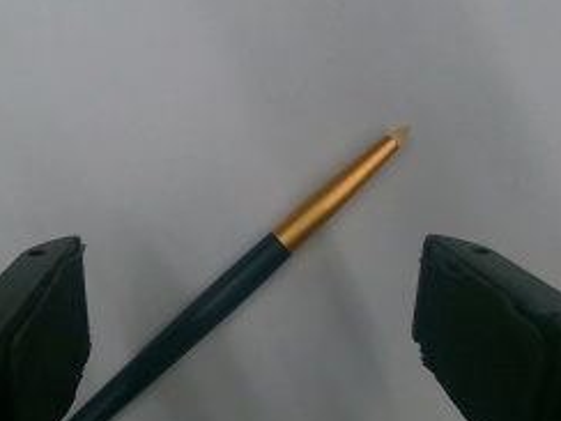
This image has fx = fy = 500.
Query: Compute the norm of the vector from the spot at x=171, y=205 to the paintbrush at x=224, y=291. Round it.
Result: My estimate is 1 inch.
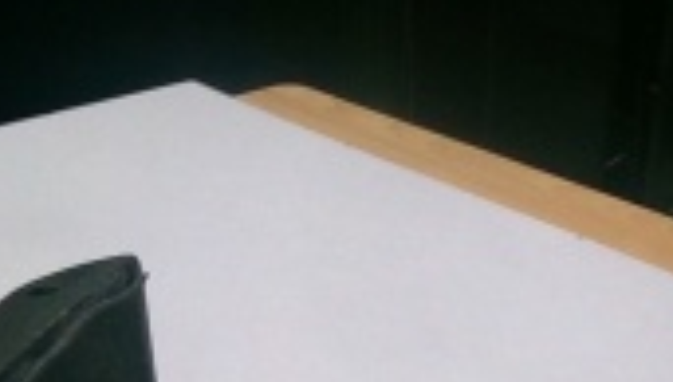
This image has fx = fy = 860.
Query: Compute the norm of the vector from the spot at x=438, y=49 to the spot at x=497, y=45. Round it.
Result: My estimate is 5 inches.
